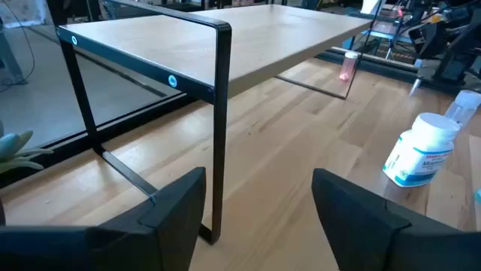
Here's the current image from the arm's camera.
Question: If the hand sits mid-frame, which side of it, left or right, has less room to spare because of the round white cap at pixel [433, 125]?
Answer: right

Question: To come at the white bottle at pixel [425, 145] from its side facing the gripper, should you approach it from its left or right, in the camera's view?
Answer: left

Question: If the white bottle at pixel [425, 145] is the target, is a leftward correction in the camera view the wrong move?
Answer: yes

